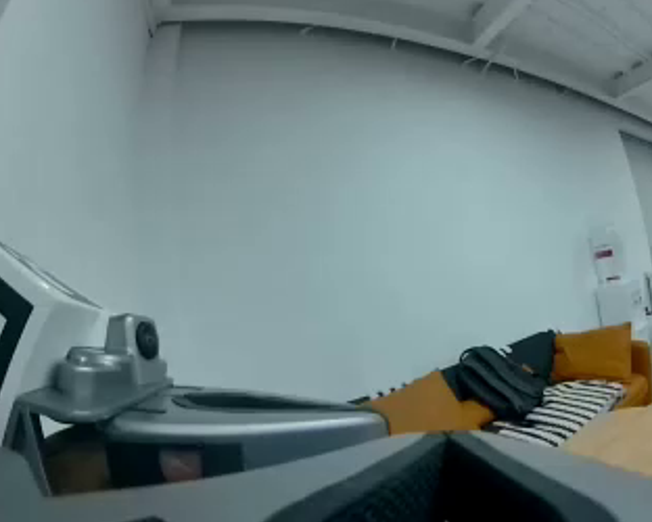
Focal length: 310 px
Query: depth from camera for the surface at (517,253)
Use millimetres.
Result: 1746 mm
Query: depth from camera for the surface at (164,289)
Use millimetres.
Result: 1412 mm
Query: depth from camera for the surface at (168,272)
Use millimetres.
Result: 1429 mm
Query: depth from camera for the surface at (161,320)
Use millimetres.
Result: 1383 mm
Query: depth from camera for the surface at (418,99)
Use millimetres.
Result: 1848 mm
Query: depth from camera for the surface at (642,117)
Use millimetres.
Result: 2557 mm
